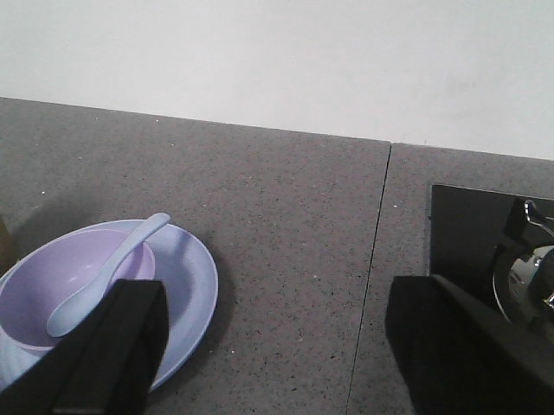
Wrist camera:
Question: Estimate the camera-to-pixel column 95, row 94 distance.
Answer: 0.78 metres

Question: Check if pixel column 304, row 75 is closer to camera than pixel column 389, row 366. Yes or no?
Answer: no

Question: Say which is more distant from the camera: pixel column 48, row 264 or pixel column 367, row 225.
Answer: pixel column 367, row 225

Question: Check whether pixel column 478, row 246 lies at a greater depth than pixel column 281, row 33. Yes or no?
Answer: no

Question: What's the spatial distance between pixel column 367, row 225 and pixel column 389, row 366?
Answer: 0.18 metres

